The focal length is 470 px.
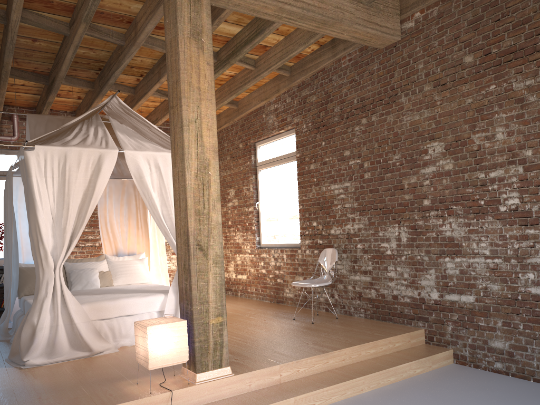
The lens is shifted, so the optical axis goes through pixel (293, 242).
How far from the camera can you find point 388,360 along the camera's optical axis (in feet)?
14.7

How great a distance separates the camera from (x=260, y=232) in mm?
7927

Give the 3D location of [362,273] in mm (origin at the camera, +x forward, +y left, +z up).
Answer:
(5817, -869, -390)

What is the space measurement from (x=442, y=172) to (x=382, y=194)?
0.87 m

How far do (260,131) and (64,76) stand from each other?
2957mm

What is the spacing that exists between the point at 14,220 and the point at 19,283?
33.3 inches

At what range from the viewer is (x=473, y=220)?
4517 millimetres

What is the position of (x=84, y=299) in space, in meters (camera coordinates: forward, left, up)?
(5.16, 2.32, -0.63)

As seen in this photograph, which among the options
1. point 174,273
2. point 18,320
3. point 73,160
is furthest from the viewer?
point 174,273

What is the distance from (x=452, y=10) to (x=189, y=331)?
154 inches

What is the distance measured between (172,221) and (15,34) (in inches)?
95.4

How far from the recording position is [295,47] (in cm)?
564

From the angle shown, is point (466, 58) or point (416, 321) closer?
point (466, 58)

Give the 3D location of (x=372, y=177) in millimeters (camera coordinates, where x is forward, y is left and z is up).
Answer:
(5596, -952, 779)

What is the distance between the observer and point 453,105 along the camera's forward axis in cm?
462

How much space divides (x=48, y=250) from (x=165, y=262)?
7.66 ft

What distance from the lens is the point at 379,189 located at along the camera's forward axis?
551 cm

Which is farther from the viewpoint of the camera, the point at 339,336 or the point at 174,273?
the point at 174,273

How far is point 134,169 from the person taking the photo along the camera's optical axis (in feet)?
16.5

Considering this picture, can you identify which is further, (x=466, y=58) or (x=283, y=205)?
(x=283, y=205)

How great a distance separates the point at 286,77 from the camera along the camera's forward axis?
6847 mm

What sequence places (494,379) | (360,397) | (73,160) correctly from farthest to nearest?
(73,160) → (494,379) → (360,397)

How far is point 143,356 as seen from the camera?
3.48 m
